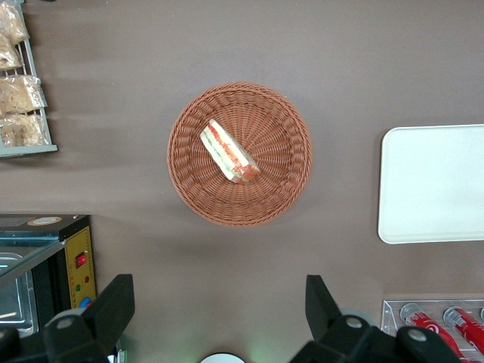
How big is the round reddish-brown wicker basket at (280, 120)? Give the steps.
True span ≈ 29.2 cm
Edges: (167, 154), (312, 154)
Span in the image = 312 - 167 = 145 px
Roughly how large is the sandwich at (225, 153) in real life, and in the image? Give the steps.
True span ≈ 14.7 cm
Edges: (203, 129), (251, 181)
Span in the image = √((251 - 203)² + (181 - 129)²) = 71 px
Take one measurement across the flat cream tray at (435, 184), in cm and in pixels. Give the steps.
True span ≈ 26.7 cm
Edges: (430, 126), (430, 242)
Span in the image = 242 - 126 = 116 px
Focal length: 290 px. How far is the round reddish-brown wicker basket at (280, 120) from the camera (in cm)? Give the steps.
Depth = focal length × true span / span in the image = 290 × 29.2 / 145 = 58.4 cm
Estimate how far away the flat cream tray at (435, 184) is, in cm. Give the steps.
Depth = focal length × true span / span in the image = 290 × 26.7 / 116 = 66.8 cm
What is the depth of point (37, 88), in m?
0.596
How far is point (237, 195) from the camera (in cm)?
65.0
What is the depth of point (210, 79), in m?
0.620
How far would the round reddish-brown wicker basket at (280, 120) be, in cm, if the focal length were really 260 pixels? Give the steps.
Depth = focal length × true span / span in the image = 260 × 29.2 / 145 = 52.4 cm
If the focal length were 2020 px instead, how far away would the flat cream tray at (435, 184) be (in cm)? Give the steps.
Depth = focal length × true span / span in the image = 2020 × 26.7 / 116 = 464.9 cm
